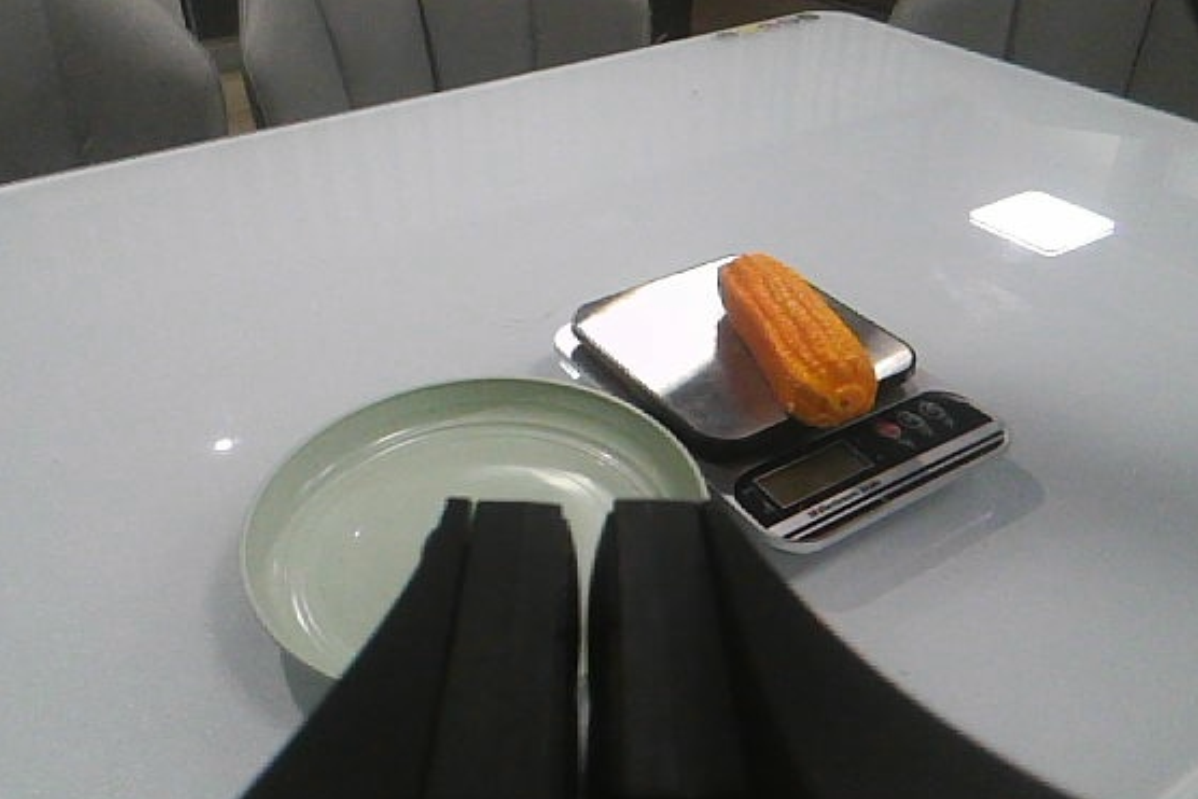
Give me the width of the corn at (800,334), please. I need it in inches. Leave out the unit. 1.7
